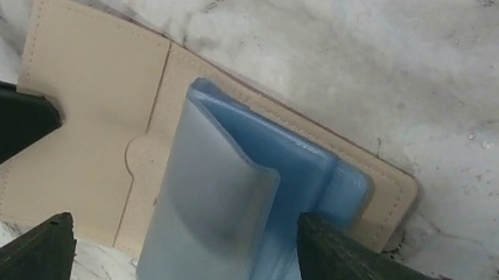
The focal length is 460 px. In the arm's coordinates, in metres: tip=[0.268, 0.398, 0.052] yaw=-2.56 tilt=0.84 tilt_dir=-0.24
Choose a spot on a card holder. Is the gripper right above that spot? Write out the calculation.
Card holder: pixel (274, 165)
Going straight down, the gripper lands at: (210, 209)
Offset right in the picture ≈ 0.022 m
Offset up in the picture ≈ 0.018 m
Picture right, in the arm's axes = (cos(yaw), sin(yaw)) = (cos(-2.56), sin(-2.56)) = (-0.836, -0.549)
Picture up, in the arm's axes = (-sin(yaw), cos(yaw)) = (0.549, -0.836)
Move = offset right × picture right + offset up × picture up = 0.022 × (-0.836, -0.549) + 0.018 × (0.549, -0.836) = (-0.009, -0.027) m
New position = tip + move = (0.268, 0.398) + (-0.009, -0.027) = (0.259, 0.371) m
Distance to move = √((-0.009)² + (-0.027)²) = 0.028 m
Lined up (within 0.02 m)? 0.028 ≥ 0.02, so no
